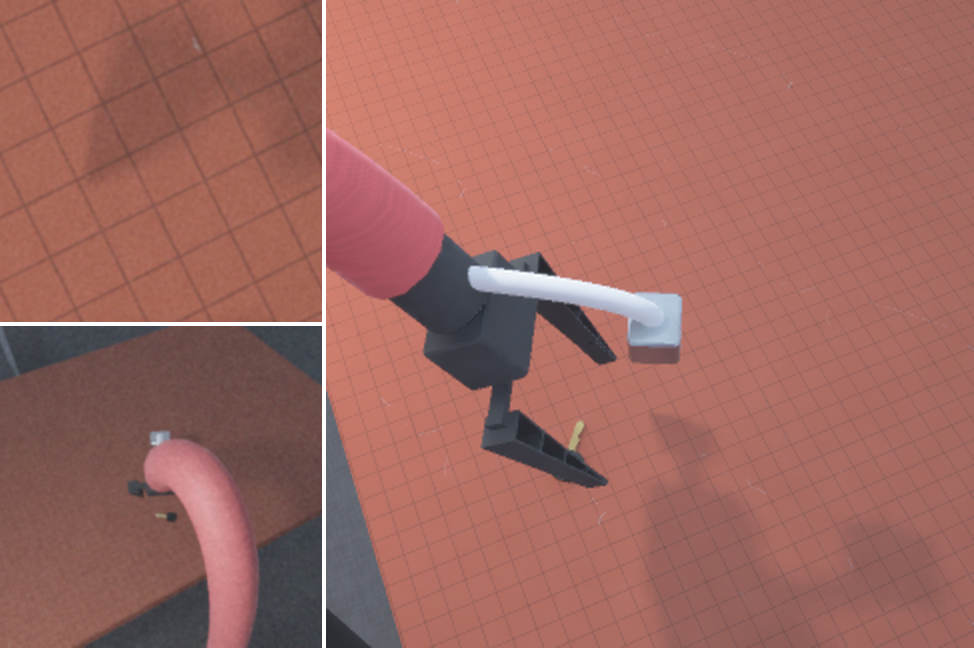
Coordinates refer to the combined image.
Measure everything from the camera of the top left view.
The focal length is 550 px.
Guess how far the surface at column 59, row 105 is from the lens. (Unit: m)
0.172 m
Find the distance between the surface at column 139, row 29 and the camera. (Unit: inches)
6.7 in
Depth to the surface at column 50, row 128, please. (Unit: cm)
17.2 cm
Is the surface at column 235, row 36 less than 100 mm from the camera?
no
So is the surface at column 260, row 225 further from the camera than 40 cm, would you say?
no
